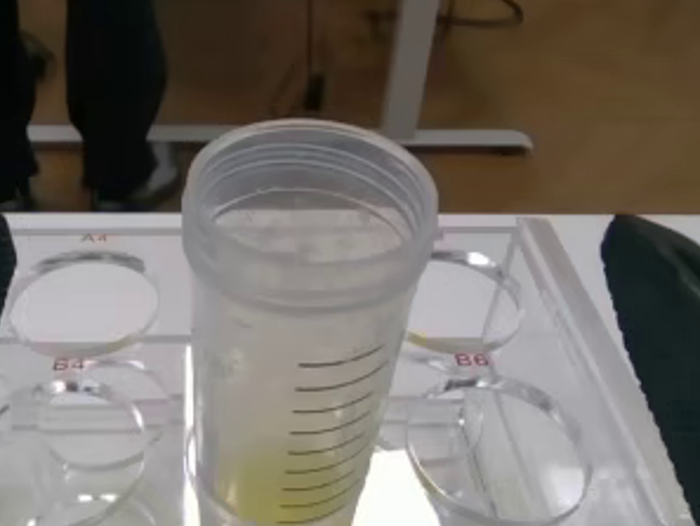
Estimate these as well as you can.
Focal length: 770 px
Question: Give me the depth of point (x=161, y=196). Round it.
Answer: roughly 141 centimetres

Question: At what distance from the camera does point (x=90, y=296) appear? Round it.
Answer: roughly 20 centimetres

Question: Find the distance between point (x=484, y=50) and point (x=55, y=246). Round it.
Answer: roughly 206 centimetres

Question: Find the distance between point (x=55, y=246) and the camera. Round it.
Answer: roughly 16 centimetres

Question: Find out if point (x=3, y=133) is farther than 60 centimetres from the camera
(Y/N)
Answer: Y

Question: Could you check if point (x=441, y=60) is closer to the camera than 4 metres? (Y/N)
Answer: Y

